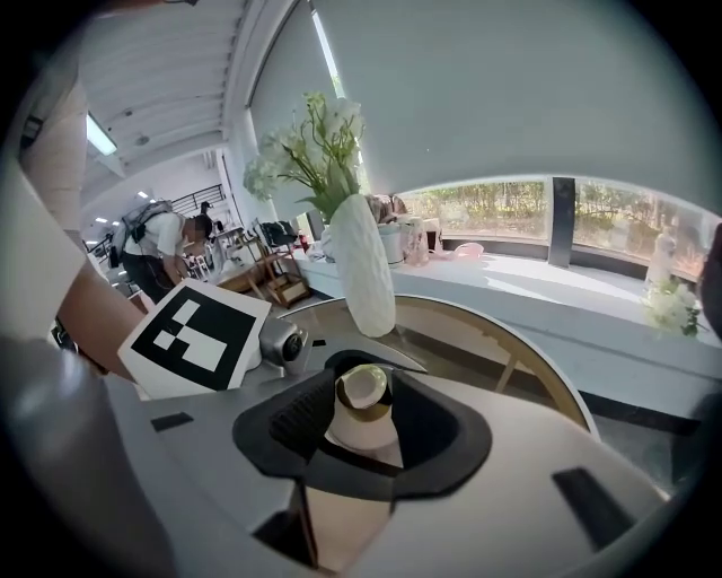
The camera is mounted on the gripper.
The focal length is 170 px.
Query: Distance of point column 436, row 235 from the lens?
Result: 654 mm.
Query: Distance of point column 314, row 235 from the lens?
Result: 1609 mm.
Query: Distance of point column 238, row 261 from the lens?
Result: 1718 mm.
